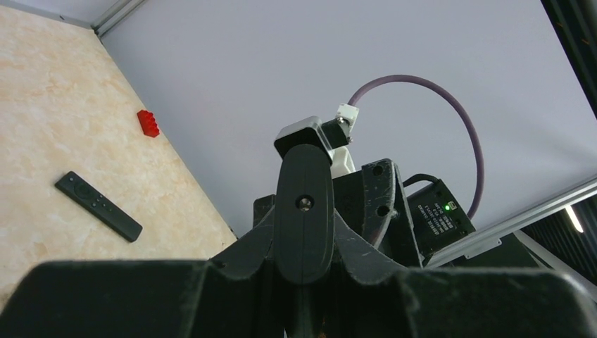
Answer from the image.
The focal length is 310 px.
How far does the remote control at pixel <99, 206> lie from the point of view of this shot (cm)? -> 49.8 centimetres.
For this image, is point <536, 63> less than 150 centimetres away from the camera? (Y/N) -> Y.
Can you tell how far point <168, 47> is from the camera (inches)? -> 31.9 inches.
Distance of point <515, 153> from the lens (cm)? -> 77.6 centimetres.
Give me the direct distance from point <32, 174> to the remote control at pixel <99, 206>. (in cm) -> 9.9 centimetres.
